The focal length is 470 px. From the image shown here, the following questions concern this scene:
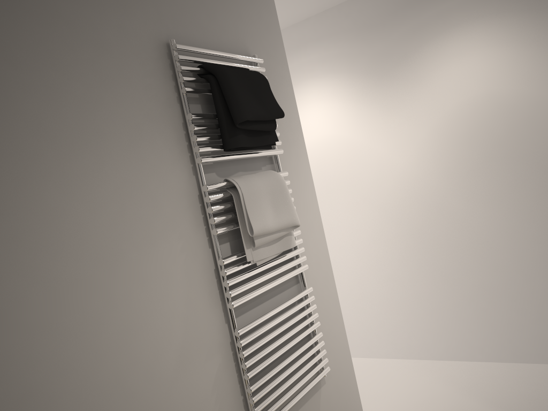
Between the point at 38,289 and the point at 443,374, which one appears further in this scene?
the point at 443,374

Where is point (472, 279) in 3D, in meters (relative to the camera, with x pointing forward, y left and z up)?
(3.03, -1.27, -0.57)

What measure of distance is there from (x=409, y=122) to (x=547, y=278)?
49.3 inches

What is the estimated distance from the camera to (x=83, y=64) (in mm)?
1234

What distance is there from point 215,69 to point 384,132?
6.39 ft

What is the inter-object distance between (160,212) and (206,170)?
0.82ft

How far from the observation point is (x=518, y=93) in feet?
9.04

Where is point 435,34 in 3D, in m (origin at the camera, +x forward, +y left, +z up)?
(2.97, -1.01, 0.97)

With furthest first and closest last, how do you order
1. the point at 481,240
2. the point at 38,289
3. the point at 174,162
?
the point at 481,240, the point at 174,162, the point at 38,289

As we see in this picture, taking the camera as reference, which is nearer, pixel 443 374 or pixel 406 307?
pixel 443 374

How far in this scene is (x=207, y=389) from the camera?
1386 millimetres

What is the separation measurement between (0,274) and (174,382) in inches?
21.9

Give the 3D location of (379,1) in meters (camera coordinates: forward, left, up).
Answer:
(3.13, -0.70, 1.25)

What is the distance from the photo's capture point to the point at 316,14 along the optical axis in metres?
3.40

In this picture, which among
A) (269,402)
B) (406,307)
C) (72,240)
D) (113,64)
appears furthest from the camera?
(406,307)

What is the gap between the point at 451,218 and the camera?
3.05m

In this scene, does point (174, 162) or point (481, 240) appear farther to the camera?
point (481, 240)

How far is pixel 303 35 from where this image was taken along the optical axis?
11.4 ft

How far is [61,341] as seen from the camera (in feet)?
3.49

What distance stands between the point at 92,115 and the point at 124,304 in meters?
0.49

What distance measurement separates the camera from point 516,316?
291 centimetres

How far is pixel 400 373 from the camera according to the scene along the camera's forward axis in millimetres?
3154

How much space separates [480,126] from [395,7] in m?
0.95
